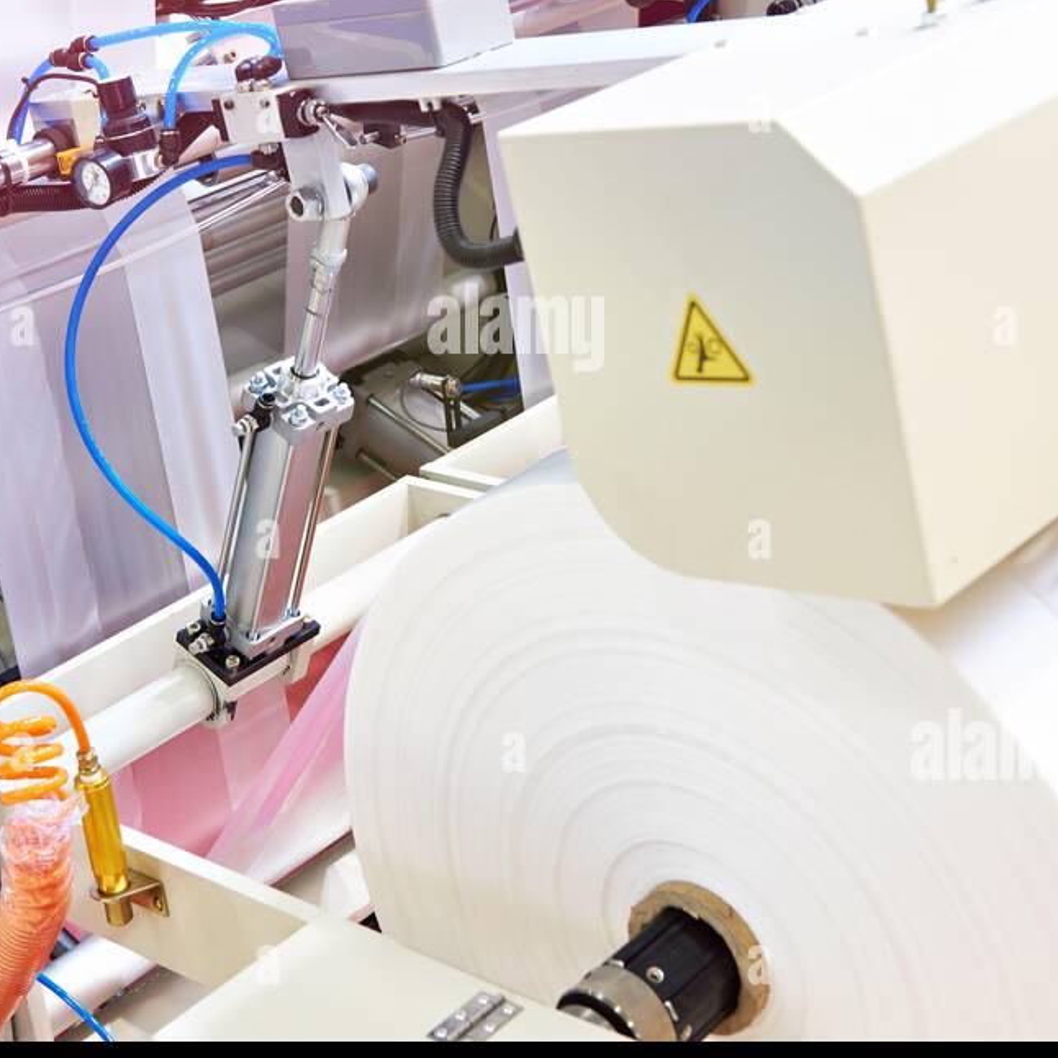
[request] ok so the orange coiled hose near (25, 868) and the roll of white material near (875, 778), which one is further away from the camera in this shot
A. the orange coiled hose B. the roll of white material
[reply] A
[request] Who is nearer to the camera, the brass fitting near (103, 839) or the white control box near (911, 262)?
A. the brass fitting B. the white control box
[reply] B
[request] What's the z-distance of point (618, 146) from the camera?
A. 8.0 ft B. 5.3 ft
[reply] B
[request] Which is nearer to the camera, would you say: point (533, 958) or point (238, 618)?
A. point (533, 958) B. point (238, 618)
[reply] A
[request] how far away is point (909, 762) from the camera in this shot
A. 2.5 ft B. 3.7 ft C. 8.3 ft D. 5.6 ft
[reply] D
